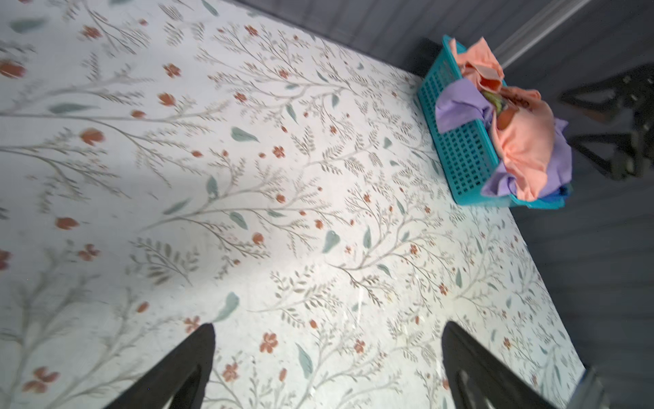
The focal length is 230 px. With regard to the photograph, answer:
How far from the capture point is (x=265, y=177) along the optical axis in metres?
0.272

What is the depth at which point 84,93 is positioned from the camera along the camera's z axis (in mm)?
209

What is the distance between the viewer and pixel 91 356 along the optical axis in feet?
0.516

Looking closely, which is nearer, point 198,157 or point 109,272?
point 109,272

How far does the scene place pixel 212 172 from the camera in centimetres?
24.2

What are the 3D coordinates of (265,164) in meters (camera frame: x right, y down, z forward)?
(-0.075, -0.046, 0.278)

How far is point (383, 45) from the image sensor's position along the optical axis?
1.721ft

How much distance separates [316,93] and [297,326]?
1.030 feet

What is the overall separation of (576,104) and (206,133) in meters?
0.481

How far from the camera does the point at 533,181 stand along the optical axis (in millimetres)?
365

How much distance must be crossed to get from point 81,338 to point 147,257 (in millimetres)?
60

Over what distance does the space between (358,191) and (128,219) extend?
263mm

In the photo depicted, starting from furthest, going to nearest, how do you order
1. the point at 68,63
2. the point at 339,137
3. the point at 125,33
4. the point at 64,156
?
the point at 339,137, the point at 125,33, the point at 68,63, the point at 64,156

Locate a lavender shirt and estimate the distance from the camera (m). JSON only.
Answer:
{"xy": [456, 106], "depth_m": 0.404}

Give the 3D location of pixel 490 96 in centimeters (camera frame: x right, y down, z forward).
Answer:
(28.7, -17.8, 40.3)

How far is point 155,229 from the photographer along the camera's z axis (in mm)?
201

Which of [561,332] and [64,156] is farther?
[561,332]

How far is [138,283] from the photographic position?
0.182 m
